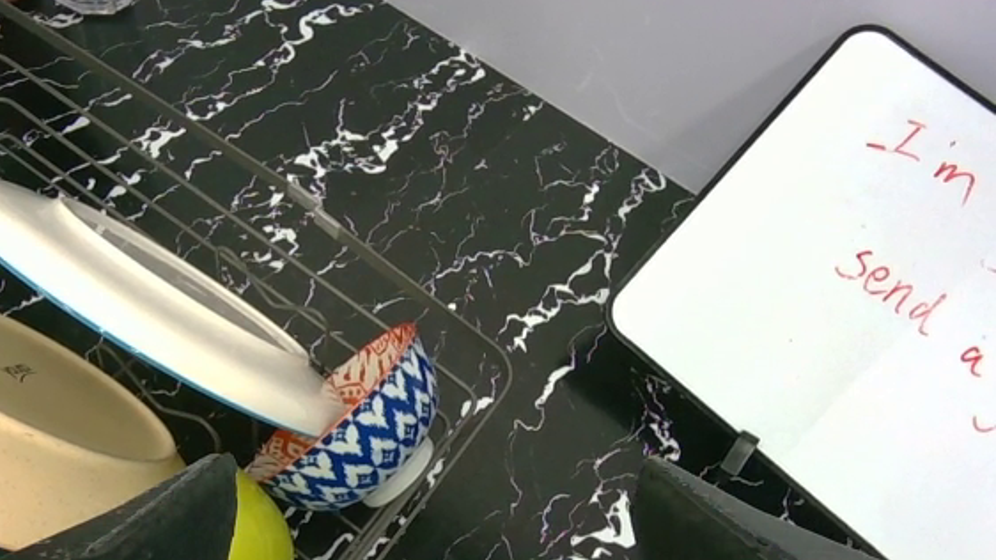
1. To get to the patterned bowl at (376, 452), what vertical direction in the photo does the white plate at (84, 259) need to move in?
down
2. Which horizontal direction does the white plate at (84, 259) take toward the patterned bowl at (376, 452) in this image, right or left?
right
